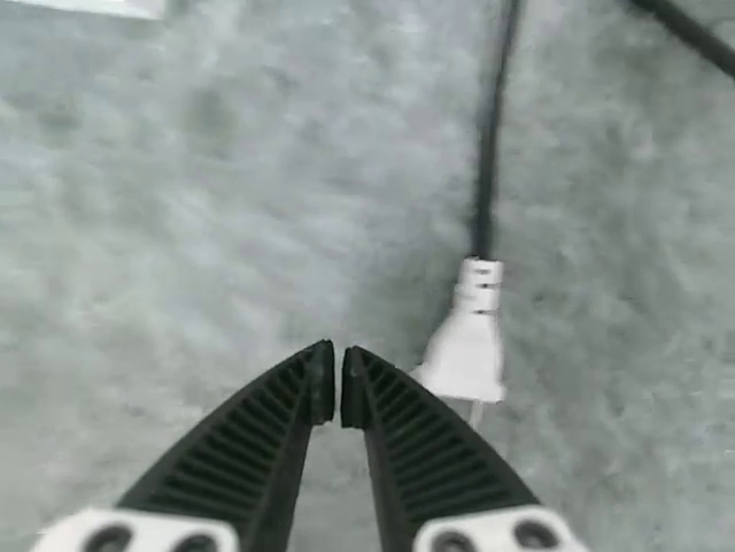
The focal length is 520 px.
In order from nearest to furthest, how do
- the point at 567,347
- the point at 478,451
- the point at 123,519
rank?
1. the point at 123,519
2. the point at 478,451
3. the point at 567,347

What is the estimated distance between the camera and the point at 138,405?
15.1 centimetres

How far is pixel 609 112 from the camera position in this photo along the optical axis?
5.85 inches

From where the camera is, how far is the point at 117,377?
0.149 meters

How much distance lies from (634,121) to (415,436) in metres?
0.113

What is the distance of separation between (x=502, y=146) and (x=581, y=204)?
0.030 m

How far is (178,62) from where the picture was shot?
0.440 ft

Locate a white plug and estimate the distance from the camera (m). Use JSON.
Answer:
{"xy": [465, 346], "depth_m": 0.157}

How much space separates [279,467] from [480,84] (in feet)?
0.361

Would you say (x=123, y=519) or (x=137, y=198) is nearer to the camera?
(x=123, y=519)

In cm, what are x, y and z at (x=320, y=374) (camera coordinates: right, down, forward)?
(-0.9, 2.3, 11.7)

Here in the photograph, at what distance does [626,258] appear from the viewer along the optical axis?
158 millimetres

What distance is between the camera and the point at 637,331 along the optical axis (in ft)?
0.537

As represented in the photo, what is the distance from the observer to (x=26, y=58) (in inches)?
5.12

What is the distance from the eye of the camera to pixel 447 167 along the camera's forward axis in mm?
147

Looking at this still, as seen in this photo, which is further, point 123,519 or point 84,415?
point 84,415

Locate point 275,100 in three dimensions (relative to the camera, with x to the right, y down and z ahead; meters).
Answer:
(-0.023, -0.045, 0.138)
